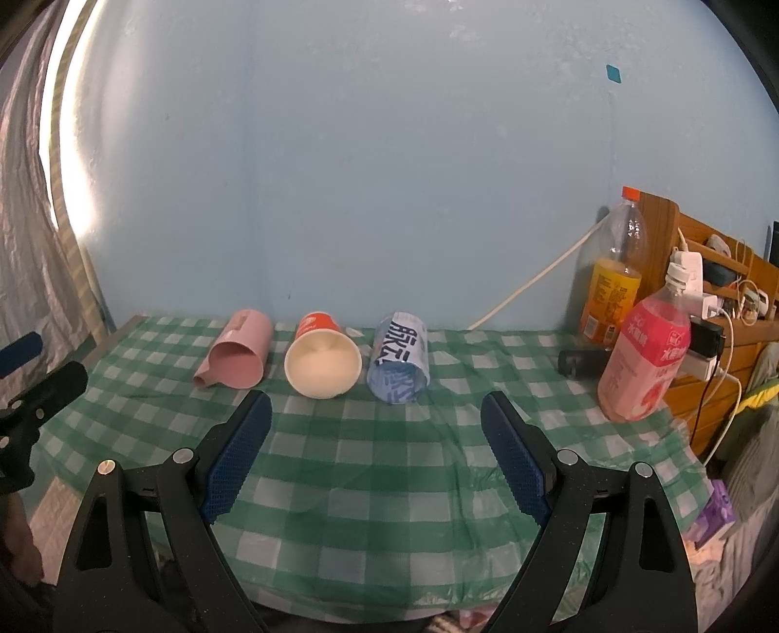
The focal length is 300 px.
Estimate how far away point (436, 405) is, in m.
0.329
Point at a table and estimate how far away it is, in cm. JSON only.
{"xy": [342, 477], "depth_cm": 24.6}
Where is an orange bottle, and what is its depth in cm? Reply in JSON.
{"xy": [613, 288], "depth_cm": 32.6}
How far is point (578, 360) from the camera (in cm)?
34.2
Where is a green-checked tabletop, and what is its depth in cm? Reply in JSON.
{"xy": [369, 487], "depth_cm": 23.7}
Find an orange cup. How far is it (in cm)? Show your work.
Location: (324, 360)
Opposite edges: (291, 344), (360, 374)
Size in the image = √((360 - 291)² + (374 - 344)²) = 75 px
Real size ≈ 8.6 cm
Distance from the camera = focal length × real size / size in the image = 300 × 8.6 / 75 = 34.4 cm
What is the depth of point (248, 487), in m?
0.226
